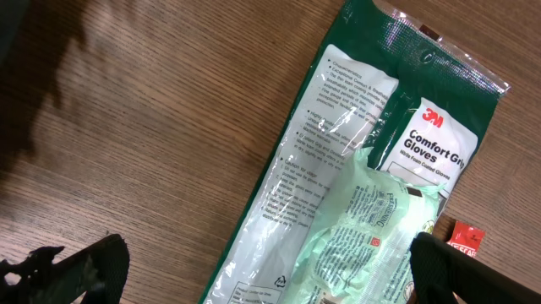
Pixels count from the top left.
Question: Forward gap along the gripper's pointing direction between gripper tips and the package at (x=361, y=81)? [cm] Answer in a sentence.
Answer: To be level with the package at (x=361, y=81), the gripper must still advance 10.9 centimetres.

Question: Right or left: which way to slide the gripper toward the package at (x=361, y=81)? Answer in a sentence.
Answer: Compared with the jaws, the package at (x=361, y=81) is off to the right.

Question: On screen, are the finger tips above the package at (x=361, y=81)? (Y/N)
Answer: N.

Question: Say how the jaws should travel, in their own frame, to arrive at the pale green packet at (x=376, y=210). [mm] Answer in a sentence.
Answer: Go 58 millimetres to the right, 23 millimetres down and 51 millimetres forward.

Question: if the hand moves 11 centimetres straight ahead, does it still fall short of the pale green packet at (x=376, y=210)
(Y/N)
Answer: N

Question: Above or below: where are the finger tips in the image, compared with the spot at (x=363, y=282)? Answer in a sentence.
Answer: In the image, the finger tips are above the spot at (x=363, y=282).

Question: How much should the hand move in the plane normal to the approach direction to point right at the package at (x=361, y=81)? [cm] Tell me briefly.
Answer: You'd move 5.8 centimetres to the right and 3.6 centimetres up.

